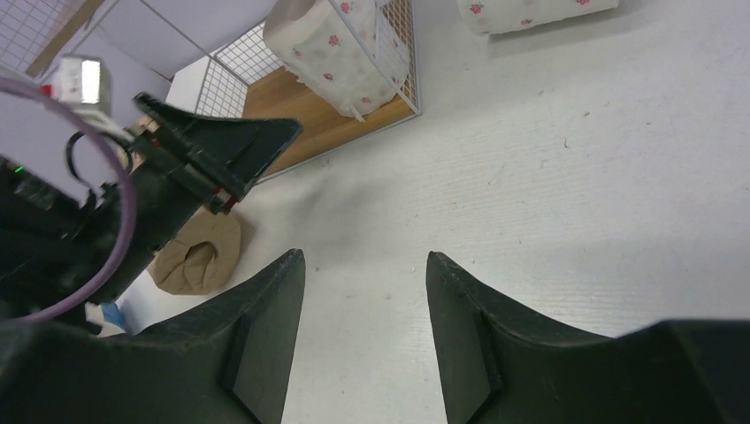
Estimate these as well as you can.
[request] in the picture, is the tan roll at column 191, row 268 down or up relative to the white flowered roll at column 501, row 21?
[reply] down
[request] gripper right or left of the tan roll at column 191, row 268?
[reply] right
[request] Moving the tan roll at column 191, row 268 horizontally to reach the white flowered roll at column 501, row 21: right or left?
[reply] right
